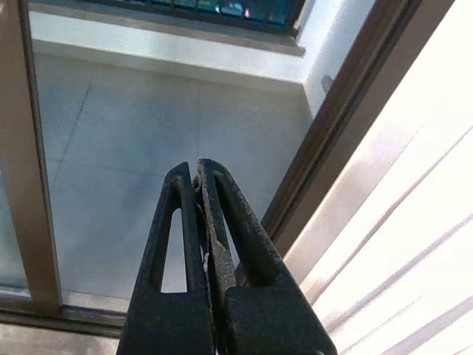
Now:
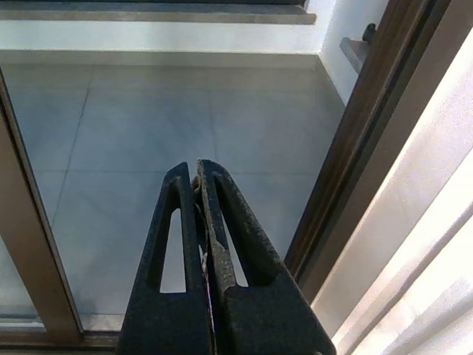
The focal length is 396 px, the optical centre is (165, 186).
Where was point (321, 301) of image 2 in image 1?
hidden
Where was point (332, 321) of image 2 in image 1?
hidden
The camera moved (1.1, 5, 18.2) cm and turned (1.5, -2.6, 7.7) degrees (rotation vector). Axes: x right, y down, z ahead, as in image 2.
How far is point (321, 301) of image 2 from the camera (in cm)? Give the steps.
In image 1: hidden, so can't triangulate
Depth by eye ≈ 80.9 cm
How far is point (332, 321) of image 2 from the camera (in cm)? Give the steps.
In image 1: hidden, so can't triangulate
Depth by eye ≈ 76.1 cm
